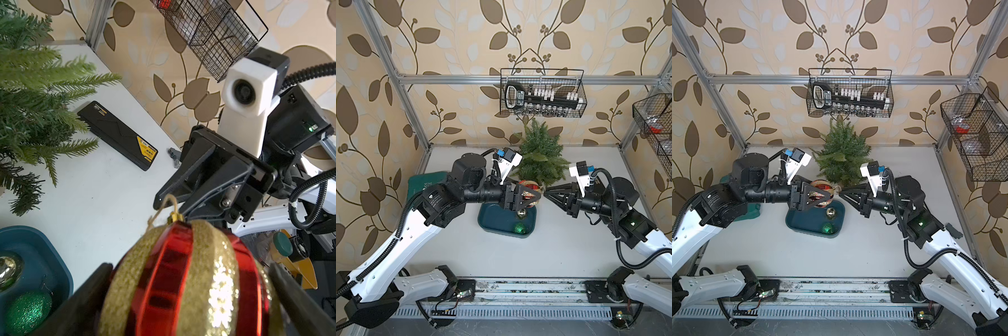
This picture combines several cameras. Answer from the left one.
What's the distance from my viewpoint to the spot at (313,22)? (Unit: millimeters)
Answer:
442 mm
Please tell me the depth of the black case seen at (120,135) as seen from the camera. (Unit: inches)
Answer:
23.7 in
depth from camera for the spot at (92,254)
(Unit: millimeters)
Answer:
434 mm
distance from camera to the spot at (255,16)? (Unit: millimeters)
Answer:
494 mm
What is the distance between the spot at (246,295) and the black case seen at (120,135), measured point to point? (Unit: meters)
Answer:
0.579 m
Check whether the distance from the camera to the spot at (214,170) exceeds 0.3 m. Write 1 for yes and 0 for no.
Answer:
0
